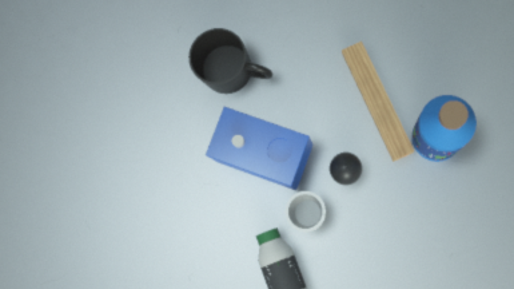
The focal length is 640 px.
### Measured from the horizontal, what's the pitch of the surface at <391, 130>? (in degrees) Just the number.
0

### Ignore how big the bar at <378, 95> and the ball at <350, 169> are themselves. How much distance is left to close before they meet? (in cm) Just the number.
4

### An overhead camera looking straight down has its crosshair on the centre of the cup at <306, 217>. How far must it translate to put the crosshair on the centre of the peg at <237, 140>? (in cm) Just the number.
12

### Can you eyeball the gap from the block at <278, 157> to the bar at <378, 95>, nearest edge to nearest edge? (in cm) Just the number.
9

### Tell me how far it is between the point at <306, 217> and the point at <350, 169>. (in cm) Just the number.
9

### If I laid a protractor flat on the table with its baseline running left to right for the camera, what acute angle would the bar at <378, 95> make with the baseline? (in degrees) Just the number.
67

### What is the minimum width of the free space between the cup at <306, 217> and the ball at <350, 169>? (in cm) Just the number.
3

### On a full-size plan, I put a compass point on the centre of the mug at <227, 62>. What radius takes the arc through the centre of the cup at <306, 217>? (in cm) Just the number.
23

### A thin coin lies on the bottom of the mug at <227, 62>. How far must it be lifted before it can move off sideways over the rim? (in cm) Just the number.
6

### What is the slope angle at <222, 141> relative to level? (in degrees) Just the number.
0

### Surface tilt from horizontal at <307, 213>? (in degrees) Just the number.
0

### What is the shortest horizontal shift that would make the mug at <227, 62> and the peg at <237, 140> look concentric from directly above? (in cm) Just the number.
12

